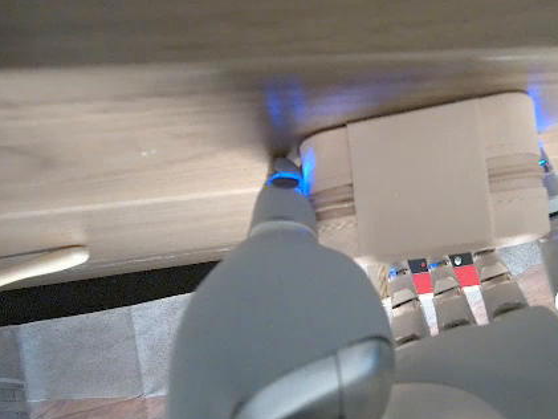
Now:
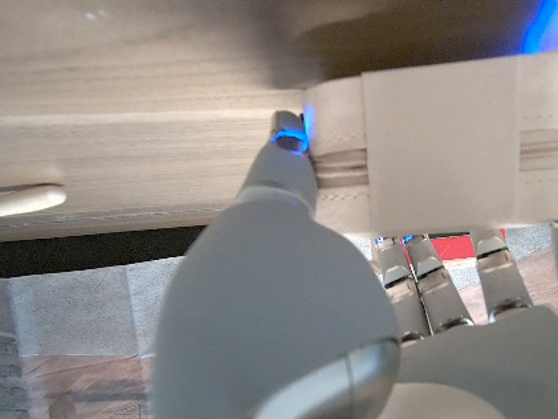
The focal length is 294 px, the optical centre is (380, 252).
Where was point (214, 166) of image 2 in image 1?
[221, 221]
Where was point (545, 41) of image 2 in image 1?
hidden
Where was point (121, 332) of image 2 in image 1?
[127, 372]
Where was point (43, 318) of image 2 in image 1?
[50, 363]
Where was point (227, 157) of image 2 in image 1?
[234, 215]
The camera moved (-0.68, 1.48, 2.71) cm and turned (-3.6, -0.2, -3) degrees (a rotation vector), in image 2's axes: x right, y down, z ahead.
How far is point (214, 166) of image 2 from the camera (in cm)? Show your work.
Match in image 1: (221, 221)
Lens distortion: small, but non-square pixels can throw off triangulation
Depth by eye ≈ 24.2 cm
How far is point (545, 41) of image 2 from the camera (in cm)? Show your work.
Match in image 1: hidden, so can't triangulate
Depth by eye ≈ 11.4 cm
